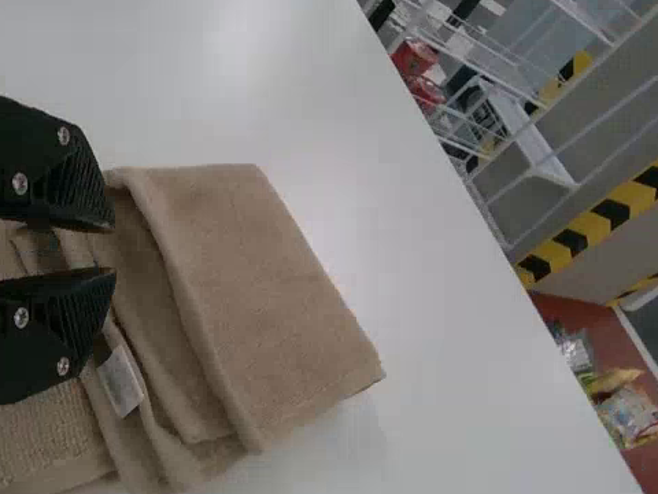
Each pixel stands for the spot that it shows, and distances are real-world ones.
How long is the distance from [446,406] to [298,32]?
0.50m

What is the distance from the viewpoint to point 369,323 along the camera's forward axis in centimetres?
42.2

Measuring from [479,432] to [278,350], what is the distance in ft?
0.67

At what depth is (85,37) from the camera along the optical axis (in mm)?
438

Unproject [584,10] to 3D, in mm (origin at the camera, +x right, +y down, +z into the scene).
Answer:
(1028, -956, 2225)

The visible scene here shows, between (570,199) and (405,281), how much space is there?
1989mm

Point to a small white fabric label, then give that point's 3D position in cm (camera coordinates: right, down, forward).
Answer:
[121, 382], at (-9.7, 6.3, 24.7)

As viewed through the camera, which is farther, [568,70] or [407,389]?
[568,70]

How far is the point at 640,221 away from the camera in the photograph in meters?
2.20

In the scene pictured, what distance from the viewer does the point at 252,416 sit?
25.9 centimetres

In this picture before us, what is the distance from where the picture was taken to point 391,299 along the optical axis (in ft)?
1.49

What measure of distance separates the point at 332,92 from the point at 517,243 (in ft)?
6.46

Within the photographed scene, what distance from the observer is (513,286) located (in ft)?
1.94

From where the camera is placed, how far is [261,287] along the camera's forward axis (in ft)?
1.03

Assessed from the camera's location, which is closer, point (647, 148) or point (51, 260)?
point (51, 260)

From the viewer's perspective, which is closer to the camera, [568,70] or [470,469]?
[470,469]

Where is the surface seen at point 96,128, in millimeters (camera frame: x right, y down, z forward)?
(-168, -86, 382)

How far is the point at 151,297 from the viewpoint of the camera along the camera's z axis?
27.8 cm
